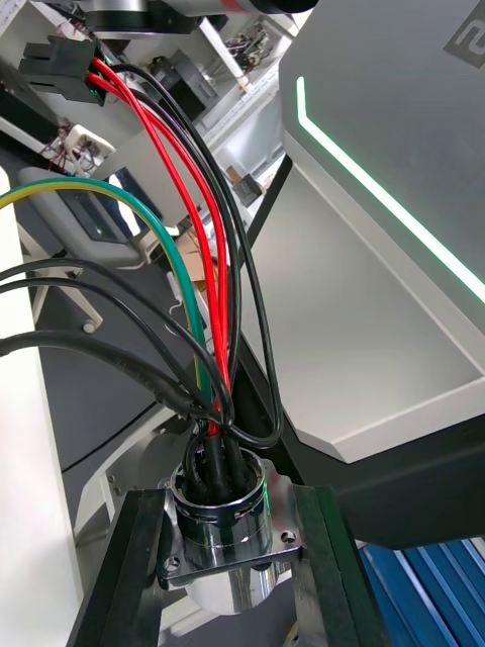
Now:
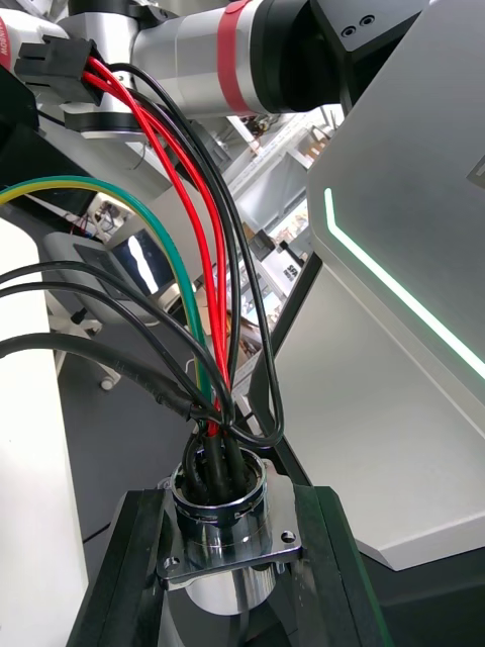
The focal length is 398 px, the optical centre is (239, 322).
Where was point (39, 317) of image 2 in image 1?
[12, 250]
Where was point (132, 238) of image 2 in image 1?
[113, 176]
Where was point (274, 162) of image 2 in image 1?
[264, 101]
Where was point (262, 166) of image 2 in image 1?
[251, 105]
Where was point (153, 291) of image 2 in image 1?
[134, 233]
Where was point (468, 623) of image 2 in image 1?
[410, 505]
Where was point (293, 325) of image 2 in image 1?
[261, 231]
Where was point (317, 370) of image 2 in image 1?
[283, 275]
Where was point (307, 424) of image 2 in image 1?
[271, 330]
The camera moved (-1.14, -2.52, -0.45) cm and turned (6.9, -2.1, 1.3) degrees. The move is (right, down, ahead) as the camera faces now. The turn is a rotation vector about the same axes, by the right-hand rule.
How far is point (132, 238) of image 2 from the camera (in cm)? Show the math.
Same point in image 1: (113, 176)
Lens distortion: small
Corrected for the turn = (113, 176) rotated by (-6.9, 2.1, -1.3) degrees = (130, 232)
Parallax in y = 232 - 238 = -6 px, too small to triangulate
Depth by eye ~ 189.6 cm
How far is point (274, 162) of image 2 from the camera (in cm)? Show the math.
Same point in image 1: (264, 101)
Lens distortion: small
Corrected for the turn = (264, 101) rotated by (-6.9, 2.1, -1.3) degrees = (273, 159)
Parallax in y = 159 - 162 = -3 px, too small to triangulate
Depth by eye ~ 263.9 cm
